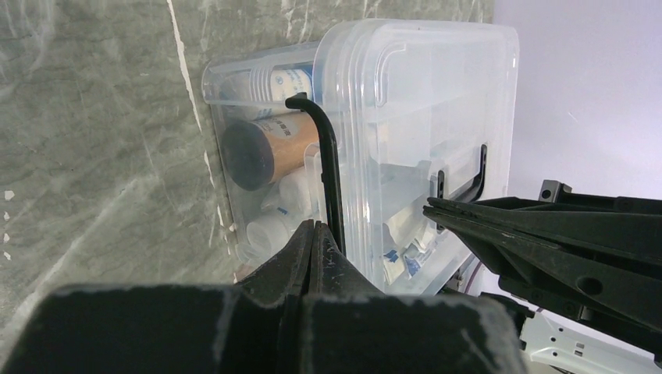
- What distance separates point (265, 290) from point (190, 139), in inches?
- approximately 6.7 inches
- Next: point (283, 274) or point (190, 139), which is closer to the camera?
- point (283, 274)
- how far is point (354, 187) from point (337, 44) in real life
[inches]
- approximately 2.4 inches
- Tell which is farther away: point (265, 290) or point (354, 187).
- point (354, 187)
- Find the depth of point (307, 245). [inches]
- approximately 4.4 inches
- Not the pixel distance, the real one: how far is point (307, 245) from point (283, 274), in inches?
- approximately 1.0 inches
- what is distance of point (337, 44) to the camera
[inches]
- approximately 5.5 inches
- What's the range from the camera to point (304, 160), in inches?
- approximately 8.8 inches
